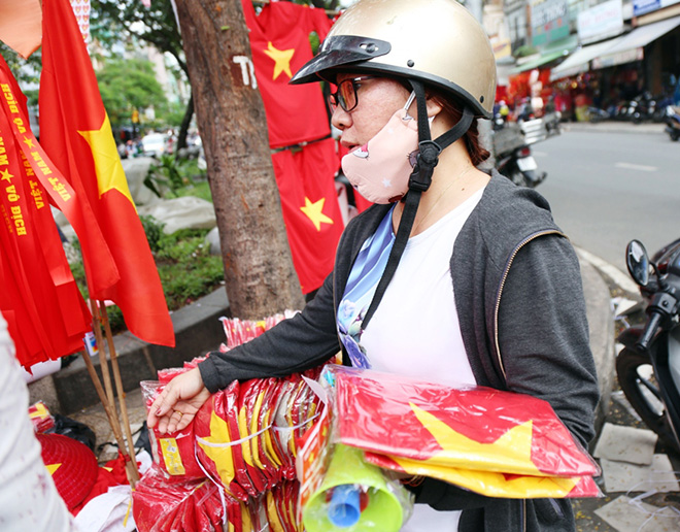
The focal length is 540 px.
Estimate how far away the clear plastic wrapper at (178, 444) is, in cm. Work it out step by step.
Edges: (157, 380), (181, 481)
Physical size: about 28.1 cm
Size in the image = sqrt((181 - 157)^2 + (481 - 380)^2) = 104 px
Depth = focal length * physical size / size in the image = 540 * 28.1 / 104 = 145.9 cm
